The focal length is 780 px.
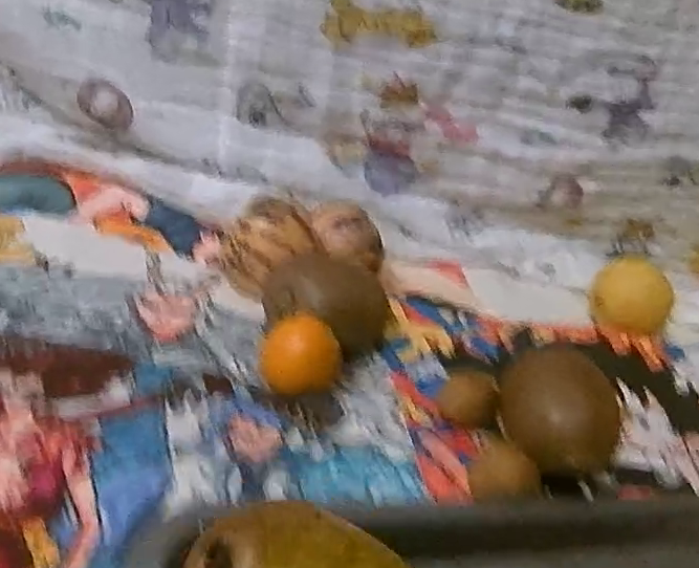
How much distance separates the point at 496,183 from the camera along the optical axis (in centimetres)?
52.2

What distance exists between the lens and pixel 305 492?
0.273 metres

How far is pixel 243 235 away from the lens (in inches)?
15.52

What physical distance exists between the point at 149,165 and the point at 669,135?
362 mm

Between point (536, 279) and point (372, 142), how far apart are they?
15.8 cm

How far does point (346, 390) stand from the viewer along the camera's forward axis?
35.1cm

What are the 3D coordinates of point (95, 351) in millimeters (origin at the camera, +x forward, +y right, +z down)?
(322, -109, 27)

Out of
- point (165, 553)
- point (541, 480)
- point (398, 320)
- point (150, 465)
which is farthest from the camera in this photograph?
point (398, 320)

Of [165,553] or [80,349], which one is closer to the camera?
[165,553]

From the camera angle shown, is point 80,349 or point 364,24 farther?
point 364,24

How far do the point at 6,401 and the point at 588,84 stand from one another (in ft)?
1.363

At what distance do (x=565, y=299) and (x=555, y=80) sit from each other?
0.154 meters

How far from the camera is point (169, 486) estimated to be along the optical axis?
0.822 ft

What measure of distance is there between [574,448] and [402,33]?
0.277 meters

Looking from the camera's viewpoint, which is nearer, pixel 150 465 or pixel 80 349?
pixel 150 465

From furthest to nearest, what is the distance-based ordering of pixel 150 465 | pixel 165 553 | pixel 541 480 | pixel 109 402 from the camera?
pixel 541 480
pixel 109 402
pixel 150 465
pixel 165 553

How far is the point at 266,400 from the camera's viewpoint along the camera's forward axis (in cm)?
32.9

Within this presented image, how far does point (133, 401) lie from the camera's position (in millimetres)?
293

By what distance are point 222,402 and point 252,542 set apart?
0.187 m

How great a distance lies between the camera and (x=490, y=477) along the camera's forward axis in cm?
29.0

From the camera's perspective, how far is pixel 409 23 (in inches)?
18.19

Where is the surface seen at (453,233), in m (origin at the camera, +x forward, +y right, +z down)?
(0.529, 0.071, -0.036)

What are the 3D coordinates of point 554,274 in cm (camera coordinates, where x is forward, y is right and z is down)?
(55.6, 15.0, -1.0)
